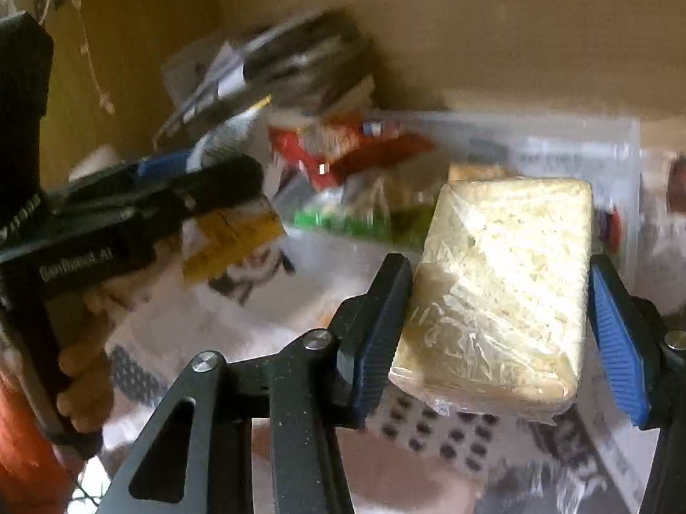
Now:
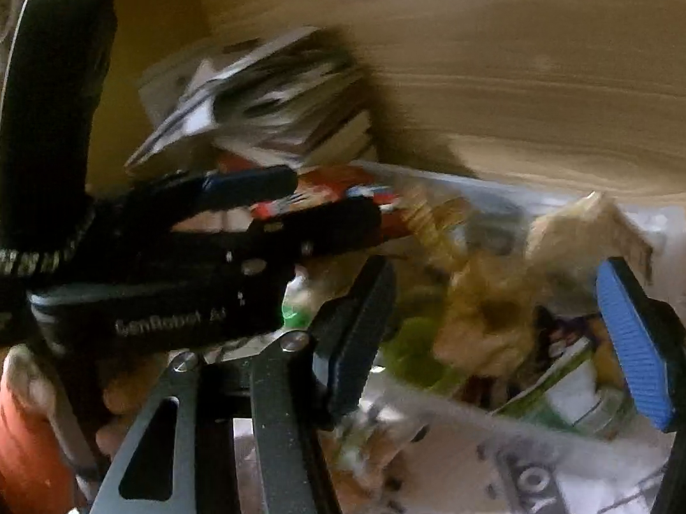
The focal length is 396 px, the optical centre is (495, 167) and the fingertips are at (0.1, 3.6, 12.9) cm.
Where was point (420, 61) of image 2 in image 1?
[417, 28]
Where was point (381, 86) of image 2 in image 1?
[385, 50]
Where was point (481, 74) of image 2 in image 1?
[467, 31]
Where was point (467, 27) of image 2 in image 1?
out of view
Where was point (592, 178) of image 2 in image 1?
[565, 112]
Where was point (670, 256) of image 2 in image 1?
[638, 173]
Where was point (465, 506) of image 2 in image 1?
[469, 395]
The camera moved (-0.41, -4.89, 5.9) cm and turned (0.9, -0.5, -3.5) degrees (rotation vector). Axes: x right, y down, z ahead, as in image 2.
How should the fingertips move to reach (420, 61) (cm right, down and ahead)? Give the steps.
Match in image 1: (417, 28)
Lens distortion: too large to triangulate
Depth by eye ≈ 31.8 cm
Right of the camera ≈ -6.2 cm
Down from the camera ≈ -8.9 cm
From the fingertips = (right, down, depth) − fingertips = (-6.2, -8.9, 31.8) − (0.1, 3.6, 12.9) = (-6.3, -12.5, 18.9) cm
Would the fingertips close on that exact spot? no
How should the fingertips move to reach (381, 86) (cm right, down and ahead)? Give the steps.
Match in image 1: (385, 50)
Lens distortion: too large to triangulate
Depth by eye ≈ 34.7 cm
Right of the camera ≈ -10.4 cm
Down from the camera ≈ -7.4 cm
From the fingertips = (right, down, depth) − fingertips = (-10.4, -7.4, 34.7) − (0.1, 3.6, 12.9) = (-10.5, -11.0, 21.8) cm
Would the fingertips close on that exact spot? no
